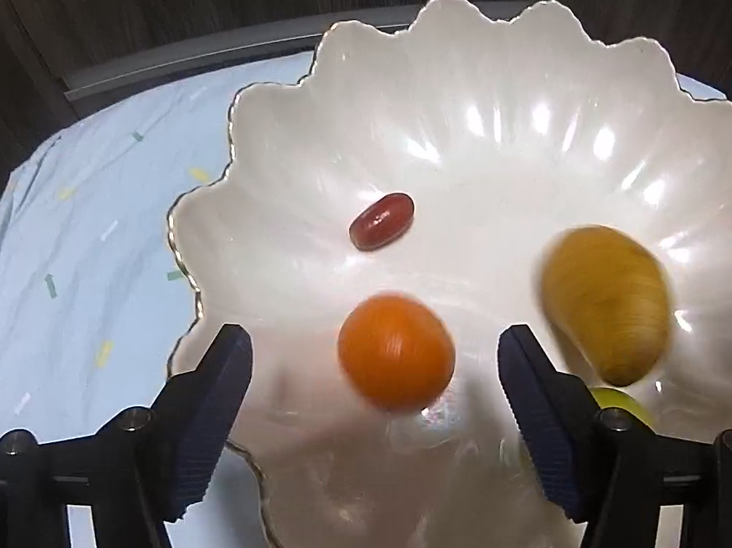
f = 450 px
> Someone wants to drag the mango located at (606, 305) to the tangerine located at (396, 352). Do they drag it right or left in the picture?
Left.
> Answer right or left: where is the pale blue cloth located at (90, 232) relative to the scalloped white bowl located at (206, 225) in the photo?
Left.
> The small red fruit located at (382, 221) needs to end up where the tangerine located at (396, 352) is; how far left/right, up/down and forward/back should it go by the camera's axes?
0.2 inches to the right, then 1.7 inches down, then 2.1 inches back.
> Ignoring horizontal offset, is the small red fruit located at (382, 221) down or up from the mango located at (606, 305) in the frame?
Up.
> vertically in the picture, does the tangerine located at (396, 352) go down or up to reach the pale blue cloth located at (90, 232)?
Up.
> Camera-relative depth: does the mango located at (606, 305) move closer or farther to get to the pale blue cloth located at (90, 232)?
Farther.
